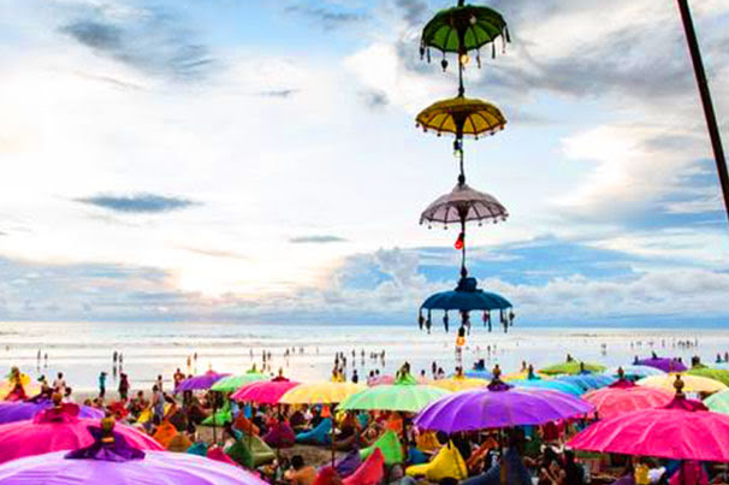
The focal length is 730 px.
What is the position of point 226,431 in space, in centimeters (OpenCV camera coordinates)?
(-428, 582, 2202)

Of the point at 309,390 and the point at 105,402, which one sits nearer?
the point at 309,390

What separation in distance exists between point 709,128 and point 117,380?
167 feet

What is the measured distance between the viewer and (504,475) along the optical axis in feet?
40.2

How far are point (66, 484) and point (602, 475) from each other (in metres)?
14.7

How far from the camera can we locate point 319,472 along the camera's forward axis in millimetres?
12488

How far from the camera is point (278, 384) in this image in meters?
14.5

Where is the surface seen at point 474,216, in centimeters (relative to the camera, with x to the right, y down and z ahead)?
(151, -36, 1037)

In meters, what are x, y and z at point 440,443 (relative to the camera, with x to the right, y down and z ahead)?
(2.00, 5.45, 19.83)

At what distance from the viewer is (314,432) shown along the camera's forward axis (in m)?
22.2

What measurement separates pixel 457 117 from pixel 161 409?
65.0 ft

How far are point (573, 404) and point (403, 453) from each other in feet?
26.3

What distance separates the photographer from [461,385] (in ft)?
48.2

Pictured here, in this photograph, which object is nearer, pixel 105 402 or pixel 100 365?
pixel 105 402

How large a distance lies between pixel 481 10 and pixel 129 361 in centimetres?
7043

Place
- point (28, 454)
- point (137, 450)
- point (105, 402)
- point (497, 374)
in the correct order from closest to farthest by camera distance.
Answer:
point (137, 450) < point (28, 454) < point (497, 374) < point (105, 402)

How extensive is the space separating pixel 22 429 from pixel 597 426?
17.8ft

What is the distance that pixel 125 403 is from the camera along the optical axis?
2676 cm

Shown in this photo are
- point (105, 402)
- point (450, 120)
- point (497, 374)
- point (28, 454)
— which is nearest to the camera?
point (28, 454)

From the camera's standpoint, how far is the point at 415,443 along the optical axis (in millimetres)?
19230

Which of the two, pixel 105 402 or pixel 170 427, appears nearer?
pixel 170 427

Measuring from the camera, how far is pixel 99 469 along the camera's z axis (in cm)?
408

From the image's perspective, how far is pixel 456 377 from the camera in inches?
622
